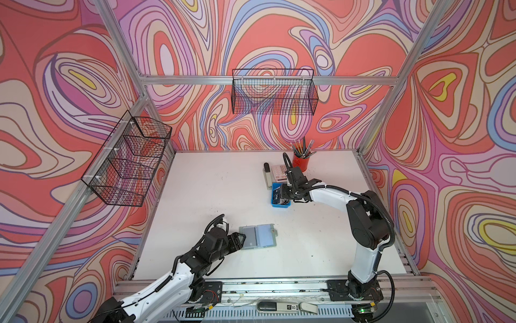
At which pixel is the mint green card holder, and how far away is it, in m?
(259, 236), 0.885 m
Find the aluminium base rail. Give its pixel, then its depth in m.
(289, 297), 0.738 m
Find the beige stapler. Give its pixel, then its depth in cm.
(267, 166), 109.3 cm
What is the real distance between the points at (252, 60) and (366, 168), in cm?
90.8
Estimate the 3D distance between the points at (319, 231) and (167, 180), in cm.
84.9
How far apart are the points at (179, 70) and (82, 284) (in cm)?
88.7
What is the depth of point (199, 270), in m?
0.604
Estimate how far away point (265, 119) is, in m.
1.123
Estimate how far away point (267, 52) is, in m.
0.866
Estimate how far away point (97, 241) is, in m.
0.685
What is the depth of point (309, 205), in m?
1.001
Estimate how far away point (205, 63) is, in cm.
89.5
